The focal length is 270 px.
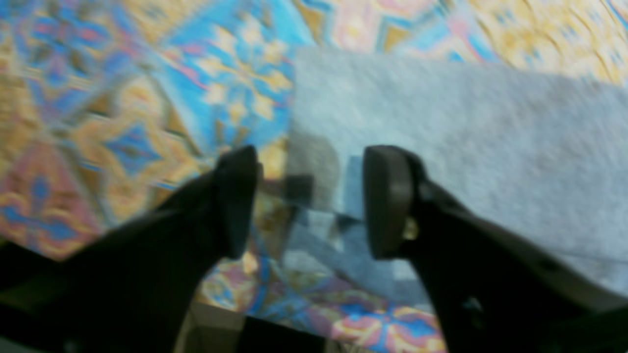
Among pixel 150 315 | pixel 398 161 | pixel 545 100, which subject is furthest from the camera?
pixel 545 100

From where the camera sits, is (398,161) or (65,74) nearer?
(398,161)

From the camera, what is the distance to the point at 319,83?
0.164 metres

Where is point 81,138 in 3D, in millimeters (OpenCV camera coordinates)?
(-162, -28, 180)

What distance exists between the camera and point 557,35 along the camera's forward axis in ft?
0.504

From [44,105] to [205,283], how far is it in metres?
0.166

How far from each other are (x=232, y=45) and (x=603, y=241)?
257mm

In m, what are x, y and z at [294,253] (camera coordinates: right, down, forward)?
(-0.016, 0.048, 0.173)

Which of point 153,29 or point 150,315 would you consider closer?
point 150,315

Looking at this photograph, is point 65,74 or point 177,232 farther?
point 65,74

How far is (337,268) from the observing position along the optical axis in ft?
0.561

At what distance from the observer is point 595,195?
0.516 ft

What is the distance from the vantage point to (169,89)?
0.172 meters

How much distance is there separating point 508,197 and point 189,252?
0.567ft

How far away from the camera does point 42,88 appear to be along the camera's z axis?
180 mm

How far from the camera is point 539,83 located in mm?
156

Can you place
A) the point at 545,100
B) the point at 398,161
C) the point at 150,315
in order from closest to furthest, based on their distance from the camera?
1. the point at 150,315
2. the point at 398,161
3. the point at 545,100

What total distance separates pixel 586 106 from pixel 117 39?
29.5 centimetres

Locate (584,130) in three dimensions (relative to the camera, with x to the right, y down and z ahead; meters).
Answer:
(0.157, -0.029, 0.156)

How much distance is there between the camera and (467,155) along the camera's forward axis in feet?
0.523

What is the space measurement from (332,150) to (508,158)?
10.6cm

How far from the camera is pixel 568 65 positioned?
15.4 centimetres

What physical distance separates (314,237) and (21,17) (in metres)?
0.251
